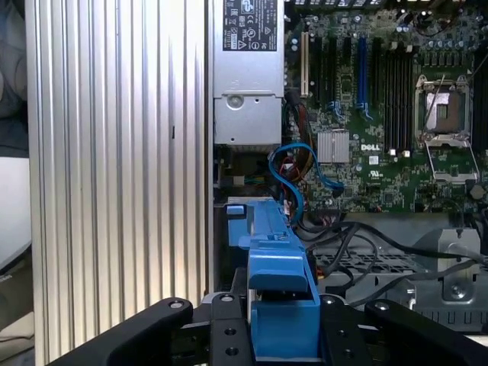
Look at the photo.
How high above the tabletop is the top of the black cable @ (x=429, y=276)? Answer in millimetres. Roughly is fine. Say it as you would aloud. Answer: one hundred thirty-five millimetres
